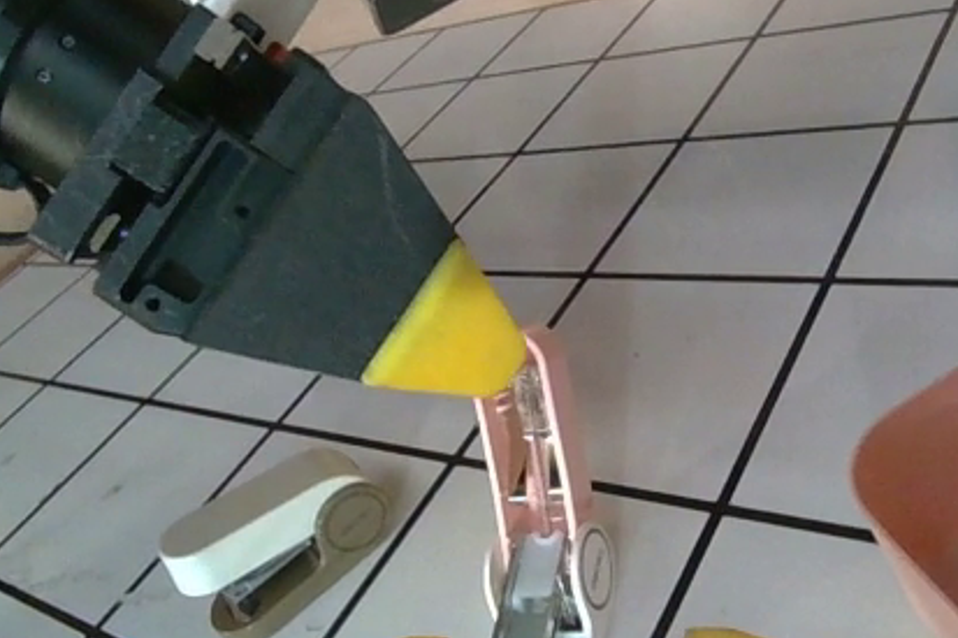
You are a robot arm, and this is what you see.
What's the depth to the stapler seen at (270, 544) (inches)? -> It's roughly 11 in from the lens.
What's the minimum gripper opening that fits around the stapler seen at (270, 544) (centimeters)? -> Maybe 6 cm.
